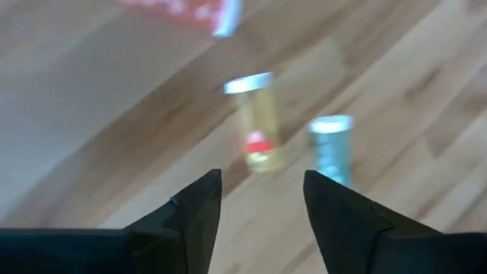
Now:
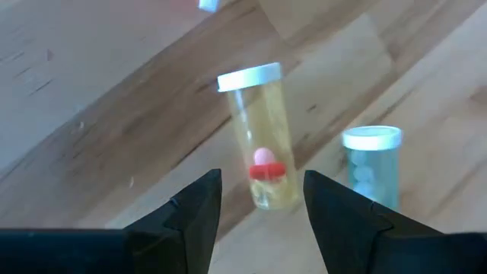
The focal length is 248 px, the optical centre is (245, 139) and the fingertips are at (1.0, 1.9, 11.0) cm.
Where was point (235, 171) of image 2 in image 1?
[236, 148]
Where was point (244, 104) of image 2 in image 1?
[243, 102]
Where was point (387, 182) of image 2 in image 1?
[343, 155]
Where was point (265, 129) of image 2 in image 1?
[259, 118]
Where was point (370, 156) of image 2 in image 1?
[331, 137]
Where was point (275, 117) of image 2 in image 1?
[265, 110]
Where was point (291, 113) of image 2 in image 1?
[278, 106]
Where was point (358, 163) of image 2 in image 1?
[322, 142]
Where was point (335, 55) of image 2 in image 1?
[308, 65]
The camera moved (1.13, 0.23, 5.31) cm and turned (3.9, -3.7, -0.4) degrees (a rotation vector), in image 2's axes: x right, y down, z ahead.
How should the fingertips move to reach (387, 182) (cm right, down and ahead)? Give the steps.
Same point in image 1: (343, 155)
Lens distortion: small
Corrected for the turn = (343, 155) rotated by (-3.9, 3.7, 0.4) degrees = (363, 174)
Shift in x = 363 - 387 = -24 px
Pixels from centre = 363 - 245 = 118 px
Depth = (focal length * move right - pixels from centre * move ahead) / shift = (248 * 1.13 - 118 * 5.31) / (-24) = (280.24 - 626.58) / (-24) = -346.34 / (-24) = 14.4 cm
Right of the camera = (x - centre x) * depth / focal length = (387 - 245) * 14.4 / 248 = 8.2 cm
Down from the camera = (y - centre y) * depth / focal length = (182 - 139) * 14.4 / 248 = 2.5 cm
From the fingertips = (right, down, depth) - fingertips = (8.2, 2.5, 14.4) - (1.0, 1.9, 11.0) = (7.2, 0.6, 3.4) cm
Between the fingers? no
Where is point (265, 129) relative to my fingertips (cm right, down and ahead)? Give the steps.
Same point in image 1: (259, 118)
Lens distortion: small
Corrected for the turn = (259, 118) rotated by (-3.9, 3.7, 0.4) degrees = (275, 135)
Shift in x = 275 - 265 = 10 px
Pixels from centre = 275 - 245 = 30 px
Depth = (focal length * move right - pixels from centre * move ahead) / shift = (248 * 1.13 - 30 * 5.31) / 10 = (280.24 - 159.3) / 10 = 120.94 / 10 = 12.1 cm
Right of the camera = (x - centre x) * depth / focal length = (265 - 245) * 12.1 / 248 = 1.0 cm
Down from the camera = (y - centre y) * depth / focal length = (129 - 139) * 12.1 / 248 = -0.5 cm
From the fingertips = (right, down, depth) - fingertips = (1.0, -0.5, 12.1) - (1.0, 1.9, 11.0) = (0.0, -2.4, 1.1) cm
Between the fingers? no
